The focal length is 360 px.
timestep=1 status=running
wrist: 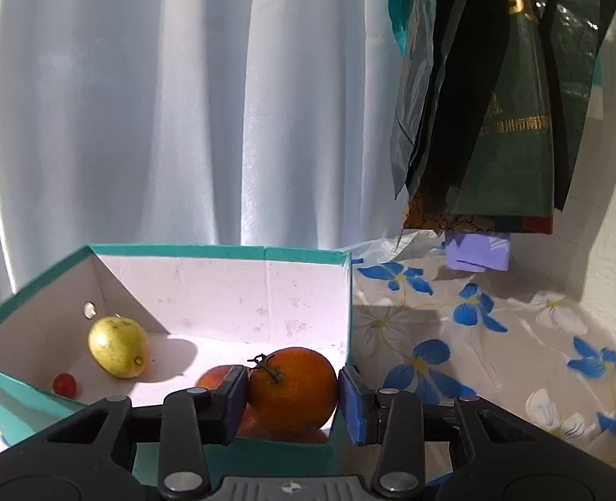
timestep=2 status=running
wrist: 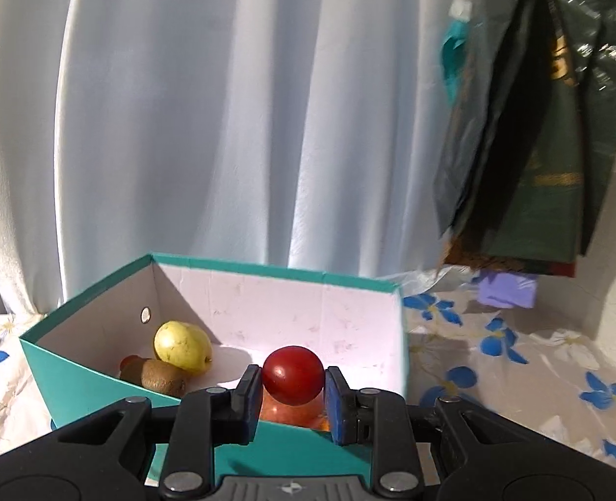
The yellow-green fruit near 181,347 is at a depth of 13 inches.
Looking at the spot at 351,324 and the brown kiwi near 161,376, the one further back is the spot at 351,324.
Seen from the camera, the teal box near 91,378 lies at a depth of 8 inches.
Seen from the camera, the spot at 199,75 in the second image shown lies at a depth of 17 inches.
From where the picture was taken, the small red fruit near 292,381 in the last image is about 5 inches away.
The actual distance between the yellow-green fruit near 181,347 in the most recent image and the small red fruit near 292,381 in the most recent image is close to 9 inches.
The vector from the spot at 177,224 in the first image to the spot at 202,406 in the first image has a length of 17 inches.
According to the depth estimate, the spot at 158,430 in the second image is 3 inches from the camera.
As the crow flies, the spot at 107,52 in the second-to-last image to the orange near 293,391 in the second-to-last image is 18 inches.
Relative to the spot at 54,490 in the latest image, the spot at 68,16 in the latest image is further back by 11 inches.
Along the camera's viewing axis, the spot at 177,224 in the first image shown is 19 inches out.
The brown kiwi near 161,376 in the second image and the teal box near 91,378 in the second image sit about 4 inches from each other.
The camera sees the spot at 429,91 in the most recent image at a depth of 19 inches.
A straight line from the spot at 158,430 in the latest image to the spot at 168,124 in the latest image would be 17 inches long.
